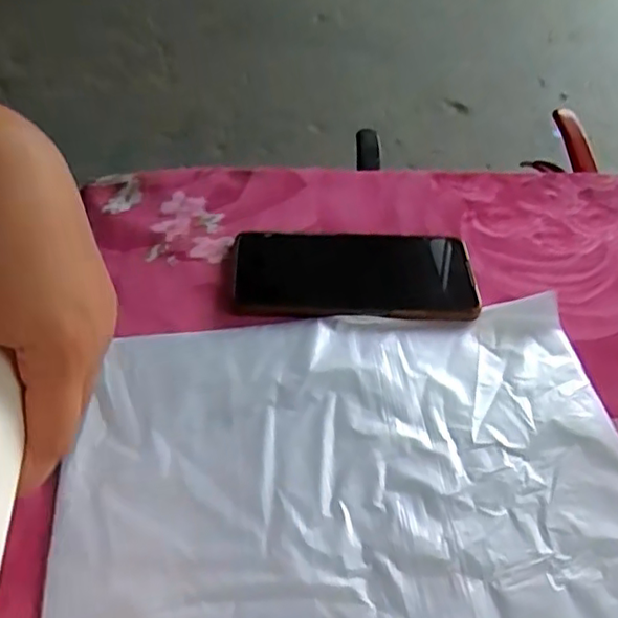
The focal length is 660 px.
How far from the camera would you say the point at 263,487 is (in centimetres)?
34.2

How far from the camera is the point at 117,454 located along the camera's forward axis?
35.4cm

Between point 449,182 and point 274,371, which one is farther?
point 449,182

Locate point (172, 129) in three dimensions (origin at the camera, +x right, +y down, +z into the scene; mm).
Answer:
(-320, -420, 1550)

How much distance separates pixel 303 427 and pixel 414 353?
86 mm

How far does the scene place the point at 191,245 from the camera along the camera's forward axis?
18.15 inches

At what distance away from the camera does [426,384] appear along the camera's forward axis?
0.389m

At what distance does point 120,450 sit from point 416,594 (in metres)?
0.168

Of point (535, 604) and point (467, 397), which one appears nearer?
point (535, 604)

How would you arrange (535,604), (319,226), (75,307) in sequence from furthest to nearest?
1. (319,226)
2. (535,604)
3. (75,307)

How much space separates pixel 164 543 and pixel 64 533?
0.165ft

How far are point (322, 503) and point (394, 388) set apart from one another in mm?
83

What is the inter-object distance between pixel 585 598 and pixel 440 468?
0.089 metres

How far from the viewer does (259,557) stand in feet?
1.046

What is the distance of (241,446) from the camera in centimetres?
35.9

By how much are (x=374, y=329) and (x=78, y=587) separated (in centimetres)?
21.8

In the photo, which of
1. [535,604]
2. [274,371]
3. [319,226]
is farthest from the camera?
[319,226]

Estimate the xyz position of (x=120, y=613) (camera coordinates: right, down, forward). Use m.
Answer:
(-0.085, 0.138, 0.300)

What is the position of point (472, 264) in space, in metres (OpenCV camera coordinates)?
(0.113, -0.031, 0.456)

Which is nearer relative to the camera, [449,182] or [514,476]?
[514,476]

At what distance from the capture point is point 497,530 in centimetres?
33.2

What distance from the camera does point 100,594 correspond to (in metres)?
0.306

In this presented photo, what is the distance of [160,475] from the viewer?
0.344 meters
